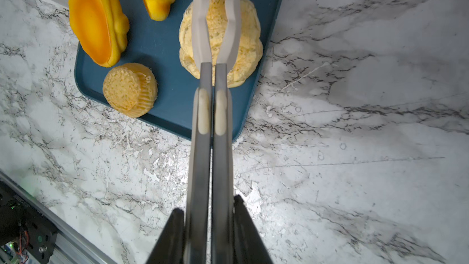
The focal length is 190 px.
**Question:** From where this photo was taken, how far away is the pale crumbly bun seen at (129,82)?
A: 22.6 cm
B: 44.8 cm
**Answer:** A

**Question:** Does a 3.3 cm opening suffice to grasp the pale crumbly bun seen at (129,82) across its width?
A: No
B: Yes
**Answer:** A

